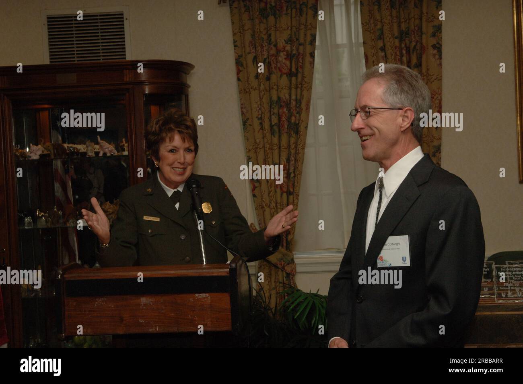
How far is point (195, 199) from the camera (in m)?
2.04
